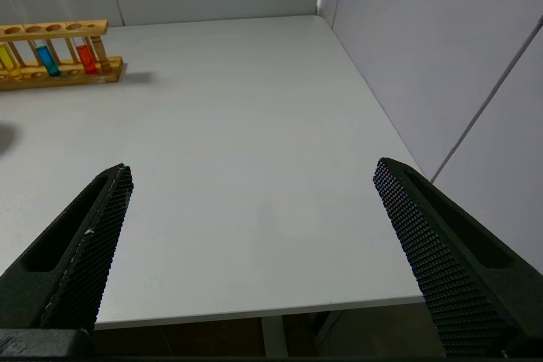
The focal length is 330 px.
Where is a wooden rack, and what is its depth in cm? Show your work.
Position in the image: (88, 29)
Endpoints: (11, 25), (15, 89)
Span in the image = sqrt((15 - 11)^2 + (89 - 25)^2) = 64 px
Real span: about 9.6 cm
Depth = focal length * real span / span in the image = 330 * 9.6 / 64 = 49.5 cm
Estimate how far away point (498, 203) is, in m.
0.29
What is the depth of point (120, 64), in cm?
54.7
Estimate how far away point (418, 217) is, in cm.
9.7
